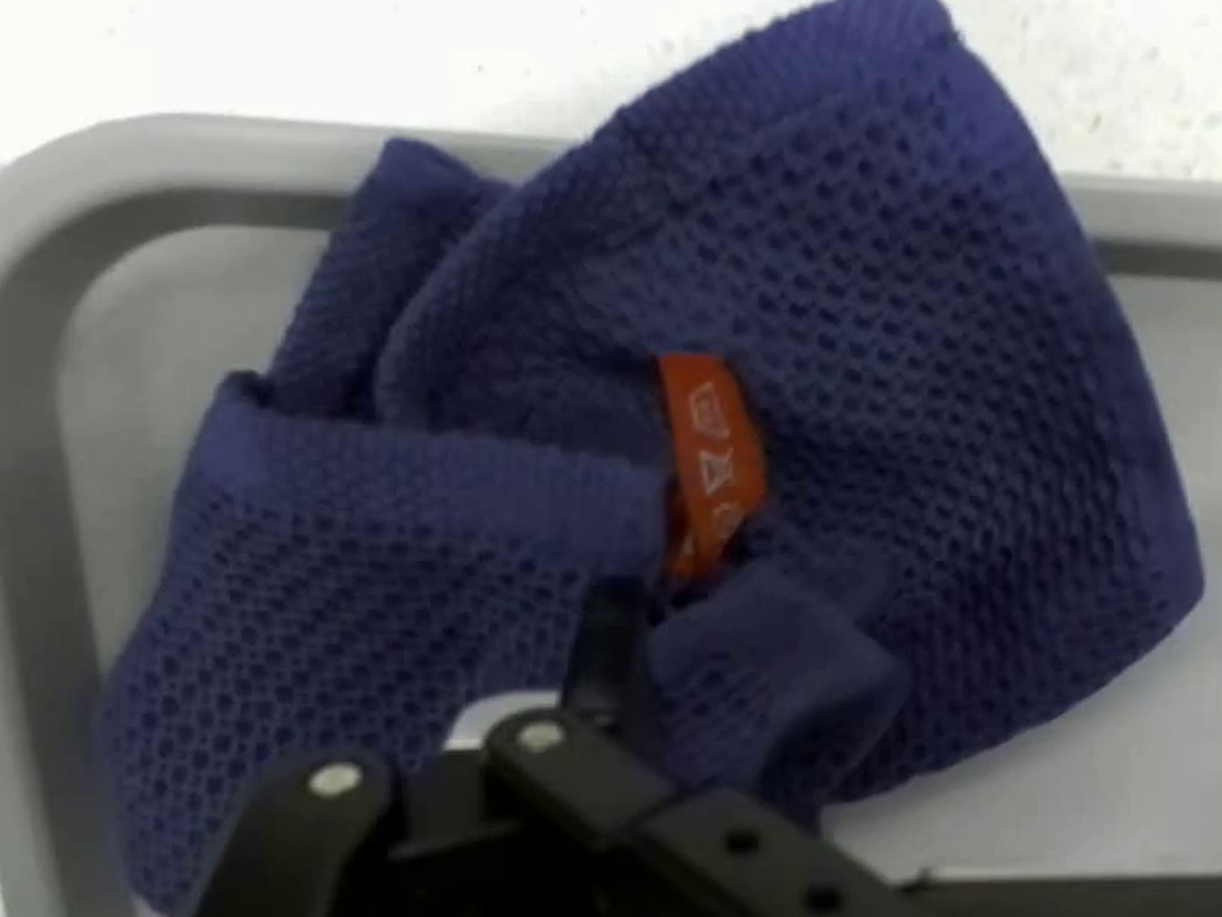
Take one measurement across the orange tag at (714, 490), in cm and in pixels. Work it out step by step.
True span ≈ 3.8 cm
Edge pixels: (710, 357), (717, 570)
Span in pixels = √((717 - 710)² + (570 - 357)²) = 213 px
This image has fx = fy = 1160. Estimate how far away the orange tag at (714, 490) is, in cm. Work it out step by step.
Depth = focal length · true span / span in pixels = 1160 · 3.8 / 213 = 20.7 cm
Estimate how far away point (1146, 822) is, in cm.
28.9
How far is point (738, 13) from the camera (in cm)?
20.6
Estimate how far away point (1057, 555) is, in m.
0.21
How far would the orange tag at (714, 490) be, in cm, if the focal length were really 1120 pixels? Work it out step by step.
Depth = focal length · true span / span in pixels = 1120 · 3.8 / 213 = 20.0 cm
